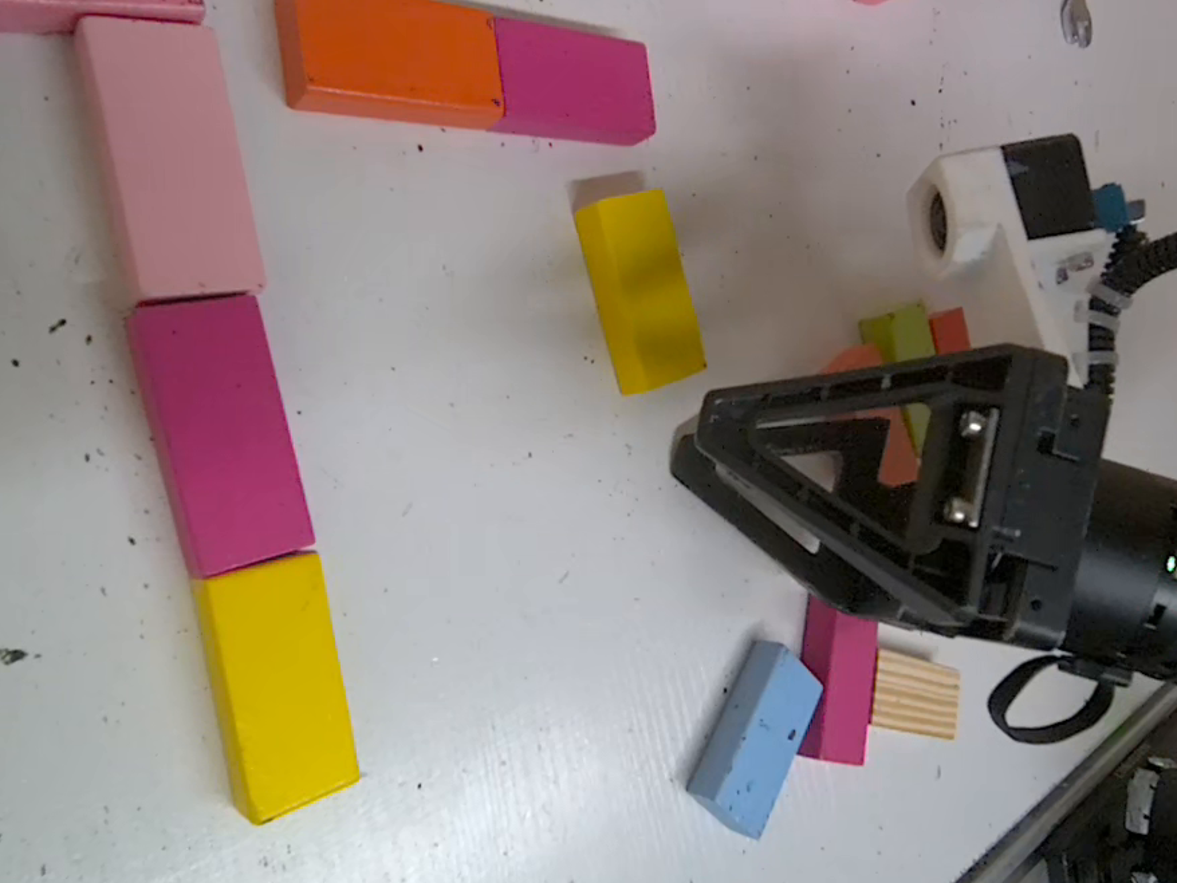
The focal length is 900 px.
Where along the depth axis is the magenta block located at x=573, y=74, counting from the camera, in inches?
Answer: It's about 11.2 inches away.
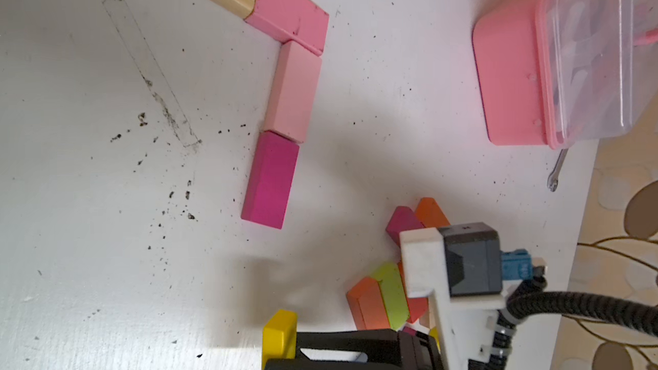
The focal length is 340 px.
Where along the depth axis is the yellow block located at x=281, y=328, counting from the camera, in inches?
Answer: It's about 8.5 inches away.
